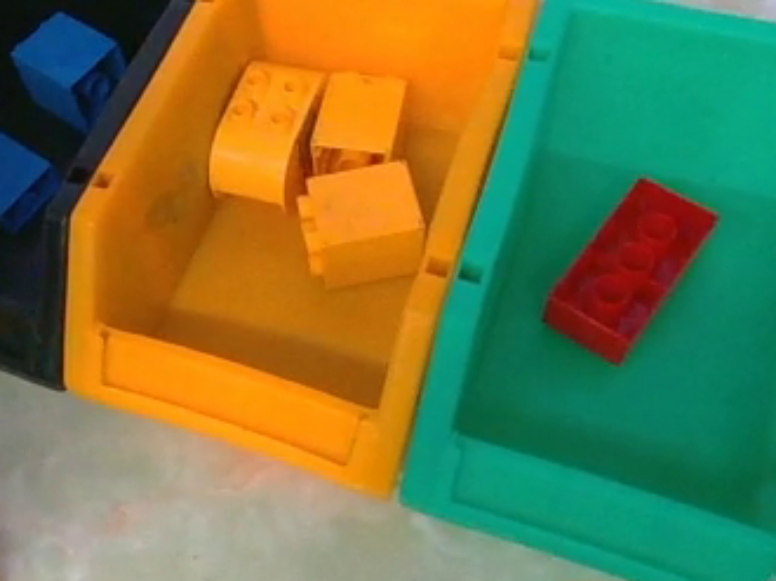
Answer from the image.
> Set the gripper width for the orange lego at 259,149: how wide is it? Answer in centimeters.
For the orange lego at 259,149, the width is 3.4 cm.
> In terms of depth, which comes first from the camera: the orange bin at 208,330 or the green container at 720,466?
Between the orange bin at 208,330 and the green container at 720,466, the one closer to the camera is the green container.
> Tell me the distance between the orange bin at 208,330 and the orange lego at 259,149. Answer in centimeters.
A straight line from the orange bin at 208,330 to the orange lego at 259,149 would be 7.3 cm long.
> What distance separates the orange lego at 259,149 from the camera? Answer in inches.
Along the camera's viewing axis, the orange lego at 259,149 is 13.8 in out.
